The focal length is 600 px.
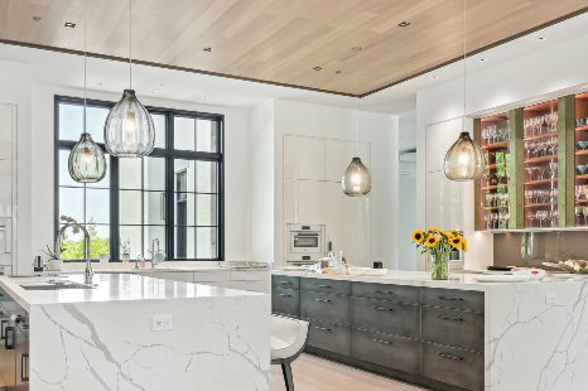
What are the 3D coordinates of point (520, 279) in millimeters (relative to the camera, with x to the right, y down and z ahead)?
(1515, 581, 4257)

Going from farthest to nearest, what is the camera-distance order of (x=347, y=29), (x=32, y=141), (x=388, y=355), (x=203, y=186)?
(x=203, y=186), (x=32, y=141), (x=347, y=29), (x=388, y=355)

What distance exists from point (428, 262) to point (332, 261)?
5.93 feet

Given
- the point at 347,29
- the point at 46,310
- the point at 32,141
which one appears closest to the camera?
the point at 46,310

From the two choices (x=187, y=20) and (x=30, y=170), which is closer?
(x=187, y=20)

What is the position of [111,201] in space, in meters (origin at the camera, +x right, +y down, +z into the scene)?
(-2.32, 0.07, 7.33)

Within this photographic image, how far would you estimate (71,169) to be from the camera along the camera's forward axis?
4.53 metres

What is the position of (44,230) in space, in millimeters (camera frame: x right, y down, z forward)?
(-2944, 404, 6698)

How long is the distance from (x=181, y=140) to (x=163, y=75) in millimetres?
1469

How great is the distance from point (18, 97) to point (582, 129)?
571cm

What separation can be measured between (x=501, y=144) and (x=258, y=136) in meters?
3.08

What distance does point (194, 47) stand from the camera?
5846mm

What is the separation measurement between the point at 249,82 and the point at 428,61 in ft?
6.64

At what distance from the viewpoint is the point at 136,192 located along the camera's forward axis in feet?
24.7

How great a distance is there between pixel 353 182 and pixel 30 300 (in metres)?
3.70

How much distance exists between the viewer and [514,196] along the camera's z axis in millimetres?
6866

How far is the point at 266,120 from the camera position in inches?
321

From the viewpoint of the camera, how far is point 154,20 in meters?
5.07

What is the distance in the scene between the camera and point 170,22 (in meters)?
5.13

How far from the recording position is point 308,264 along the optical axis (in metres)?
7.92

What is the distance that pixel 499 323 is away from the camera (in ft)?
12.9

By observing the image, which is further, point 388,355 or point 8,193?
point 8,193
